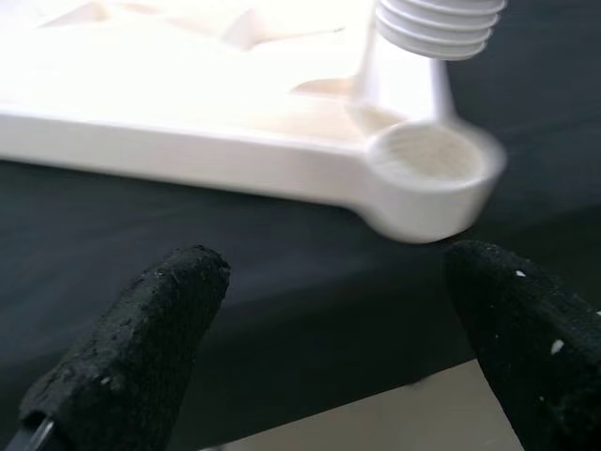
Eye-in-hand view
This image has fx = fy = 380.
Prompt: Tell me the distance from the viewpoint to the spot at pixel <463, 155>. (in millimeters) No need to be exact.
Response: 181 mm

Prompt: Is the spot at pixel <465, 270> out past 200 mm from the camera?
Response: no

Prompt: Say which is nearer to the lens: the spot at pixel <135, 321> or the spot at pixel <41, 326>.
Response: the spot at pixel <135, 321>

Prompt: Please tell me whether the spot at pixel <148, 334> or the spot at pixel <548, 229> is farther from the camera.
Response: the spot at pixel <548, 229>

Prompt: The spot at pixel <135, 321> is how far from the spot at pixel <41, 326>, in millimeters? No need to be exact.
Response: 169 mm

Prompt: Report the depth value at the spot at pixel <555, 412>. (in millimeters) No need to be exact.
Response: 63 mm

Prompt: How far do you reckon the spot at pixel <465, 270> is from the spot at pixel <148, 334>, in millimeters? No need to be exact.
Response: 71 mm

